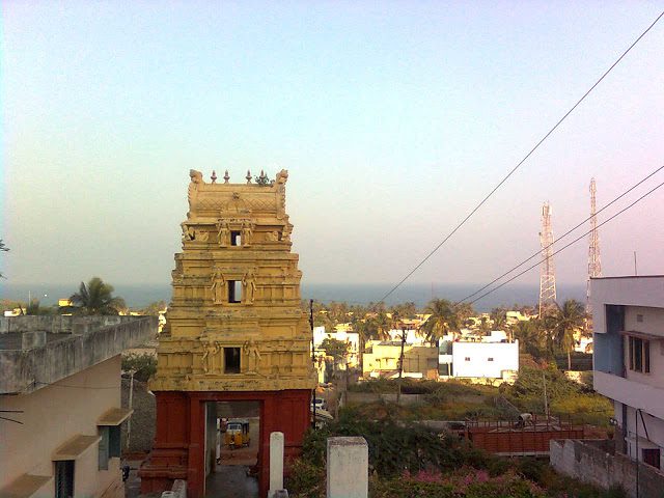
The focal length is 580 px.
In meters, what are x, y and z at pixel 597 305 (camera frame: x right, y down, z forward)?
(9.73, 2.08, 21.41)

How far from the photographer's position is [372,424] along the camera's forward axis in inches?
726

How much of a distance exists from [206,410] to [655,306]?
14.4 meters

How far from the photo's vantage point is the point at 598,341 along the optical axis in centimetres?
2123

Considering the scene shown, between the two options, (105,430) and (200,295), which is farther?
(200,295)

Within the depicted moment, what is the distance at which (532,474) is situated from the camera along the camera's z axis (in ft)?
63.4

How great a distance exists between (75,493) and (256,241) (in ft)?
30.9

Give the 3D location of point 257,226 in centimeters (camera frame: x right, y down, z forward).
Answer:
(-248, -75, 1952)

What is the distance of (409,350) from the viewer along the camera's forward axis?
183ft

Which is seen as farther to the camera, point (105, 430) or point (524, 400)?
point (524, 400)

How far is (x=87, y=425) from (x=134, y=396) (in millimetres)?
21204

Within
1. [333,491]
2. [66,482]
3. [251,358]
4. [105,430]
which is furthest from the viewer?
[251,358]

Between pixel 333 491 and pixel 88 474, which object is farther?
pixel 88 474

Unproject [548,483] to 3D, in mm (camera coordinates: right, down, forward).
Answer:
(6936, 7535, 18703)

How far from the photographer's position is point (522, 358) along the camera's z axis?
55.4 m

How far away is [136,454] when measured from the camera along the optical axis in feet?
94.6

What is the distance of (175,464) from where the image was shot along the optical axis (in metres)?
18.0

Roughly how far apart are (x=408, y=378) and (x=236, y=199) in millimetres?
30778

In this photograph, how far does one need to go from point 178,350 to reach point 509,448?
1449cm

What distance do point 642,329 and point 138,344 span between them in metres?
15.8

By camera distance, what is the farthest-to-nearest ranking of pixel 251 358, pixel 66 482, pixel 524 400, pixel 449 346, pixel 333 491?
1. pixel 449 346
2. pixel 524 400
3. pixel 251 358
4. pixel 66 482
5. pixel 333 491

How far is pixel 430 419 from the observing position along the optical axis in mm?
33125

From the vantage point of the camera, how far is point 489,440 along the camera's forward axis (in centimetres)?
2420
